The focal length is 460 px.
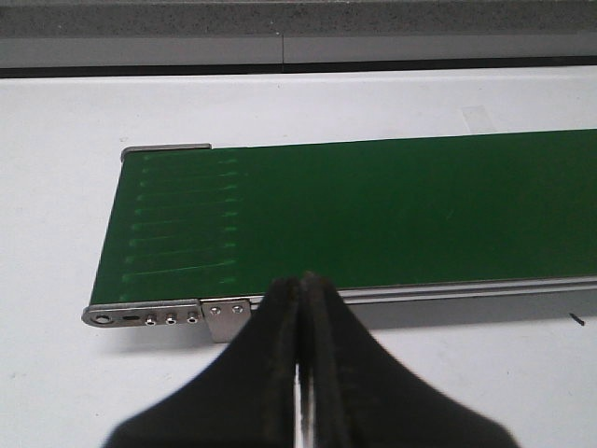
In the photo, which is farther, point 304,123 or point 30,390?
point 304,123

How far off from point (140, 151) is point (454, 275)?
28.2 centimetres

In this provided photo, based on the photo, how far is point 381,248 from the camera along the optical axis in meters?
0.344

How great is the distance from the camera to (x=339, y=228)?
357 mm

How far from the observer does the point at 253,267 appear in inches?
13.17

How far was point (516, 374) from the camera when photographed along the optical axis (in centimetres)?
35.4

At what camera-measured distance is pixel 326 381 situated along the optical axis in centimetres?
7.5

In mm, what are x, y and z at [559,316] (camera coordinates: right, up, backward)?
(216, -94, -384)

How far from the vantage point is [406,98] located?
56.4 cm

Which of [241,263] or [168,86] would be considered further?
[168,86]

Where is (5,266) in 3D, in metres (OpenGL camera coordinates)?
(-0.263, -0.056, -0.413)

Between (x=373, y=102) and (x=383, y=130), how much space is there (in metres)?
0.050

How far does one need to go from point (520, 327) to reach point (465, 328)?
4.6 cm

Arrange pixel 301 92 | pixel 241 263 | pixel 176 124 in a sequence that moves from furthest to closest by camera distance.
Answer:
pixel 301 92
pixel 176 124
pixel 241 263

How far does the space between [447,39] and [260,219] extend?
370 mm

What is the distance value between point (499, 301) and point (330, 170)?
0.597ft

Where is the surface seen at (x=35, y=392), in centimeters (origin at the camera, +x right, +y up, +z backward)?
(-19.7, -14.2, -34.5)

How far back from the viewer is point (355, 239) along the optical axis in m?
0.349

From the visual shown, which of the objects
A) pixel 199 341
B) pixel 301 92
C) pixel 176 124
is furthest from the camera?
pixel 301 92

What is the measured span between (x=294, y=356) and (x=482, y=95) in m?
0.555

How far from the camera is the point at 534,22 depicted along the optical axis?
548mm

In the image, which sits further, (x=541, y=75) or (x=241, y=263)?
(x=541, y=75)

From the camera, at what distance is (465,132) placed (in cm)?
52.8
